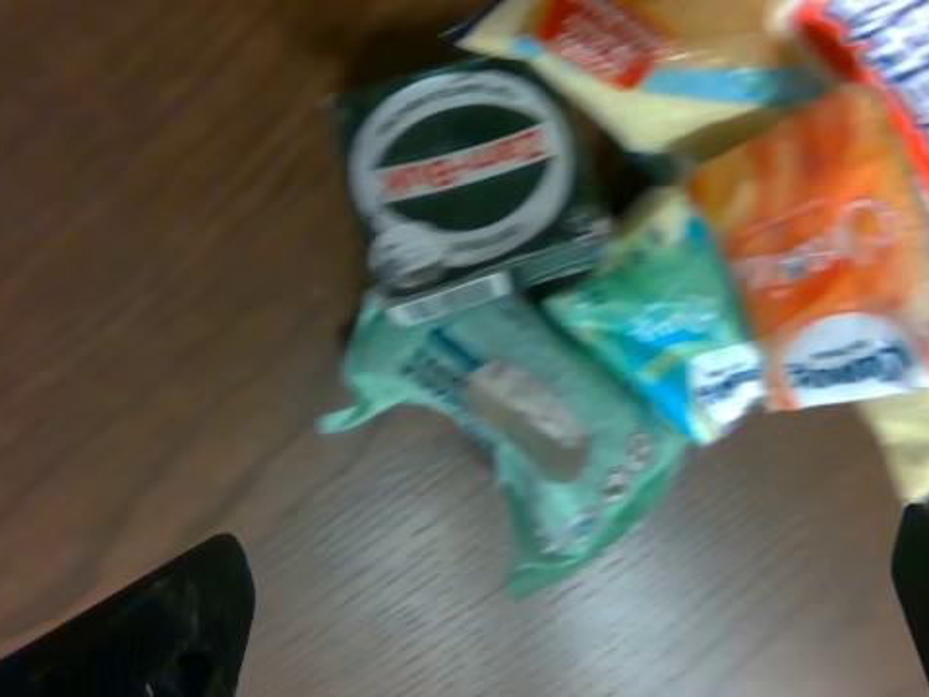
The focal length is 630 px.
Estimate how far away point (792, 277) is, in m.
0.16
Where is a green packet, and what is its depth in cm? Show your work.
Pixel: (480, 364)
Edge pixels: (362, 314), (622, 534)
Span in pixels = √((622 − 362)² + (534 − 314)²) = 341 px
True span ≈ 10.7 cm
Depth = focal length × true span ÷ span in pixels = 630 × 10.7 ÷ 341 = 19.8 cm
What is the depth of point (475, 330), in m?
0.18
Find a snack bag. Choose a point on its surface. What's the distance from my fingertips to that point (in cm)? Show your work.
Where the fingertips would meet: at (554, 576), depth ≈ 9.5 cm
Snack bag: at (804, 196), depth ≈ 15.6 cm
Ahead = object depth − fingertip depth = 15.6 − 9.5 = 6.1 cm
Right of the fingertips ≈ 6.2 cm
Down from the fingertips ≈ -7.2 cm
Distance = √(ahead² + right² + down²) = √(6.1² + 6.2² + (-7.2)²) = 11.3 cm
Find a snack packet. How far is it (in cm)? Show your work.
Pixel: (469, 167)
Edge pixels: (435, 69), (505, 293)
Span in pixels = √((505 − 435)² + (293 − 69)²) = 235 px
True span ≈ 6.5 cm
Depth = focal length × true span ÷ span in pixels = 630 × 6.5 ÷ 235 = 17.4 cm
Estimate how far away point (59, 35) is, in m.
0.18
